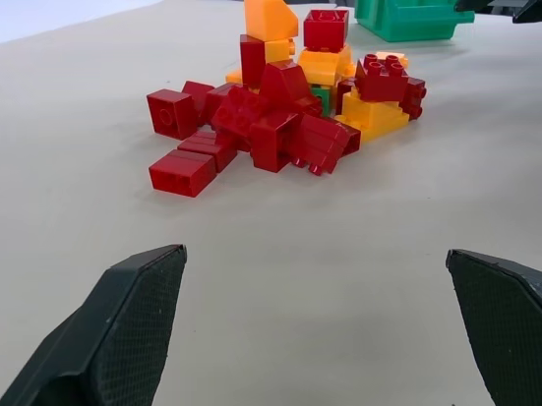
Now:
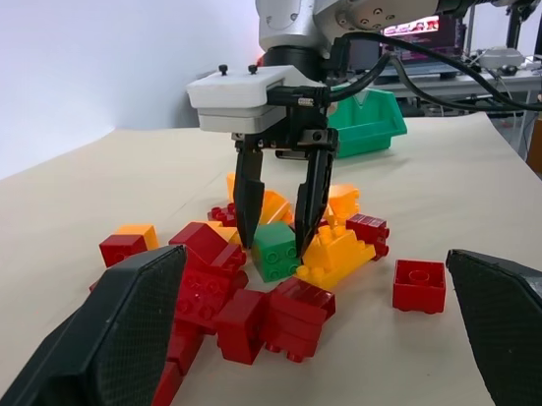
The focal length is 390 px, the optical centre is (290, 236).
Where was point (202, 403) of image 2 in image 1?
[227, 197]
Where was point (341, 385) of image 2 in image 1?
[356, 207]
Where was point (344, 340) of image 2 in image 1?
[366, 177]
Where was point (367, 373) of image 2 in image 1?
[382, 202]
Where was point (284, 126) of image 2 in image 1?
out of view
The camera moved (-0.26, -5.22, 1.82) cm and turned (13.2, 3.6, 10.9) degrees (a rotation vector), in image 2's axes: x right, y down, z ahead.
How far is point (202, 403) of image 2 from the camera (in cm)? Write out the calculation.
Match in image 1: (227, 197)
Lens distortion: small
With the camera's turn undone = (227, 197) rotated by (-13.2, -3.6, -10.9) degrees = (203, 302)
Disparity in y = 302 - 403 = -101 px
Pixels from centre = 302 - 236 = 66 px
Depth = (focal length * move down - pixels from centre * move ahead) / disparity = (390 * (-5.22) - 66 * 1.82) / (-101) = (-2035.8 - 120.12) / (-101) = -2155.92 / (-101) = 21.3 cm
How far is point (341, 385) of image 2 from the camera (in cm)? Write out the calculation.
Match in image 1: (356, 207)
Lens distortion: small
With the camera's turn undone = (356, 207) rotated by (-13.2, -3.6, -10.9) degrees = (333, 287)
Disparity in y = 287 - 385 = -98 px
Pixels from centre = 287 - 236 = 51 px
Depth = (focal length * move down - pixels from centre * move ahead) / disparity = (390 * (-5.22) - 51 * 1.82) / (-98) = (-2035.8 - 92.82) / (-98) = -2128.62 / (-98) = 21.7 cm
